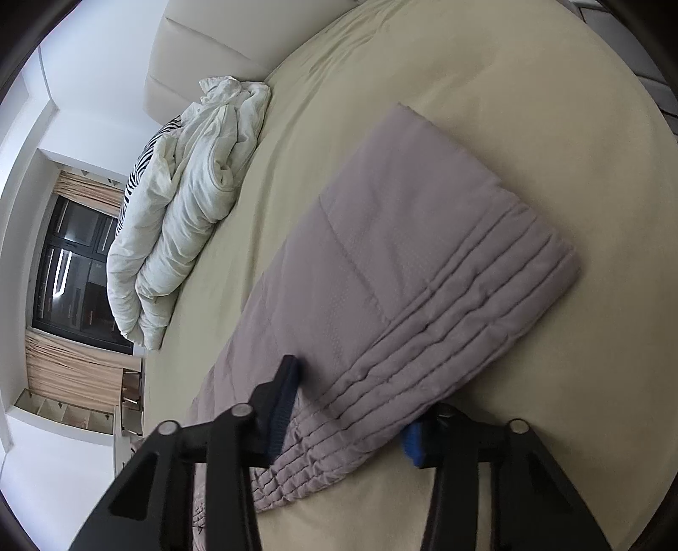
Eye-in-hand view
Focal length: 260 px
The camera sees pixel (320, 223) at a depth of 6 inches.
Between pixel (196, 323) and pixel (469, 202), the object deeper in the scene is pixel (196, 323).
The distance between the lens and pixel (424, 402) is 3 inches.
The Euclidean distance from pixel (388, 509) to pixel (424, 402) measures 3 inches.
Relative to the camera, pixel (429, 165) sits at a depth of 4 inches.
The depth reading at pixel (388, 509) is 4 inches.
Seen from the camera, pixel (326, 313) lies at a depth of 5 inches.
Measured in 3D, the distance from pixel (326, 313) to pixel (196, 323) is 16 inches.
